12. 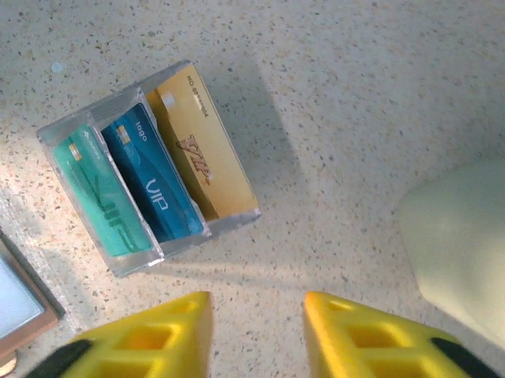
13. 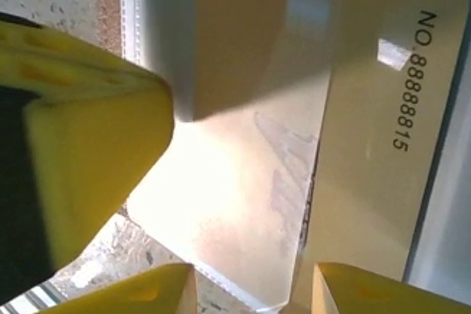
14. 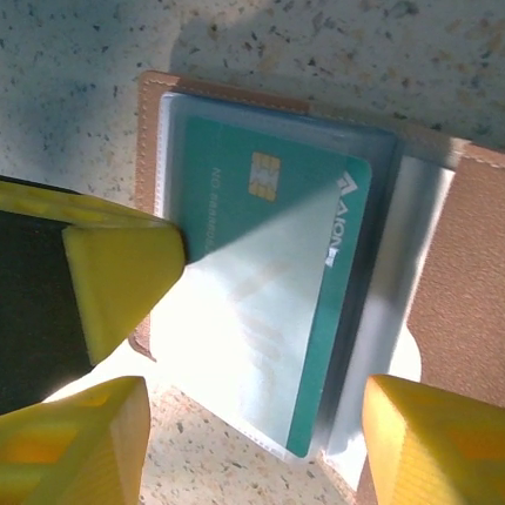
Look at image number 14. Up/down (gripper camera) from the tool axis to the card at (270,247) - up
